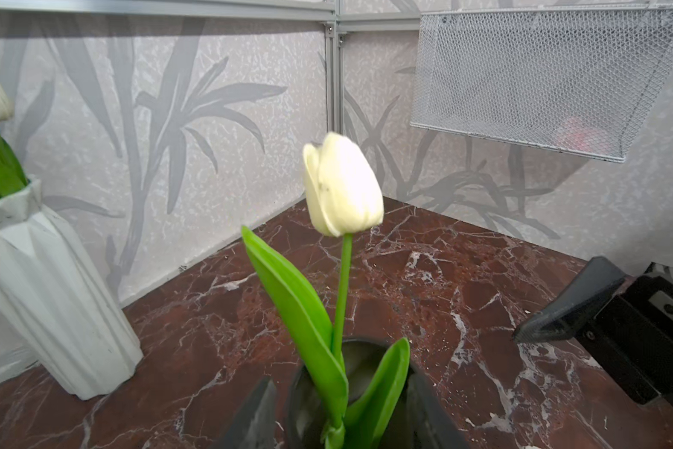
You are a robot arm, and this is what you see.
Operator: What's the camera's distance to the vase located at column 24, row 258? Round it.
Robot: approx. 25 centimeters
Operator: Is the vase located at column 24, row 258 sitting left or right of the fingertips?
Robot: left
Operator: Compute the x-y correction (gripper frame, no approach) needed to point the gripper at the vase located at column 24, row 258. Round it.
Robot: 28 centimeters left, 5 centimeters down
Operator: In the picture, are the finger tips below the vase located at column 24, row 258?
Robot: yes
